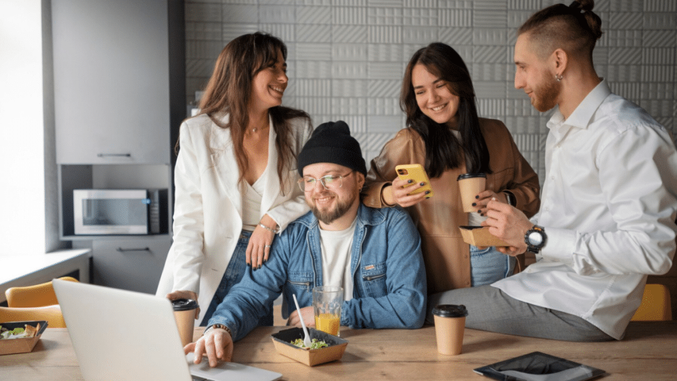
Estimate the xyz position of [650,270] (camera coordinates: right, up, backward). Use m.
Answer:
(0.87, -0.22, -1.49)

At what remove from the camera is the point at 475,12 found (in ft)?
13.3

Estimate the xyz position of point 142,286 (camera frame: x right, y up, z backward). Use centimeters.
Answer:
(-136, -67, -370)

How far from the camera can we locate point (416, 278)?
1804mm

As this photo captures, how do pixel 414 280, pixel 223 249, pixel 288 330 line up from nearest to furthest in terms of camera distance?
pixel 288 330 < pixel 414 280 < pixel 223 249

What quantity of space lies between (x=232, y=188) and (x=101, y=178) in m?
2.35

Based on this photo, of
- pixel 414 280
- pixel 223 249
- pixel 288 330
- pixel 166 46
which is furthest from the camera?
pixel 166 46

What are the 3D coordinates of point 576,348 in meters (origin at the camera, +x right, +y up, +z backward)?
(0.66, -0.44, -1.47)

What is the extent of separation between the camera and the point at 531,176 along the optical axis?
7.90 feet

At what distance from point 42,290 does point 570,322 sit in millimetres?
2012

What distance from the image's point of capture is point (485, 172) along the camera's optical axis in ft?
7.25

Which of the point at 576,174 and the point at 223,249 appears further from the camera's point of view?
the point at 223,249

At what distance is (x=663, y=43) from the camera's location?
4129 millimetres

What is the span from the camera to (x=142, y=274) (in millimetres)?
3674

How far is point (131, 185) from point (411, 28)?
245cm

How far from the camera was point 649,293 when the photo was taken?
6.93 feet

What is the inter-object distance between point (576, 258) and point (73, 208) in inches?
133

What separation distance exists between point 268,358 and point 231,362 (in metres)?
0.10

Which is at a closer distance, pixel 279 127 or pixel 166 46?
pixel 279 127

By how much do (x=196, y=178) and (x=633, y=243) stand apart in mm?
1571

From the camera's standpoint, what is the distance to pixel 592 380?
4.06 ft

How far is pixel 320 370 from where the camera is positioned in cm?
131

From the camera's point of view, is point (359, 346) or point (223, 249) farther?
point (223, 249)
